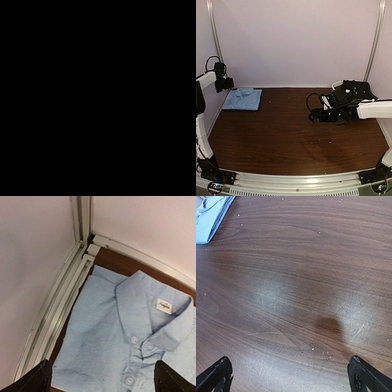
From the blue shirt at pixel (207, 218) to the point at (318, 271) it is 0.426 m.
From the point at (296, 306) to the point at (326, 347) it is 0.075 m.
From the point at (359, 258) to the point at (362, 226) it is 0.065 m.
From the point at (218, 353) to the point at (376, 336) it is 0.290 m.
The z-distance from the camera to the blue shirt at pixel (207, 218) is 0.358 m.
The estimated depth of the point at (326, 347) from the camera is 0.181 m.
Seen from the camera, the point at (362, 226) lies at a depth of 0.201 m.
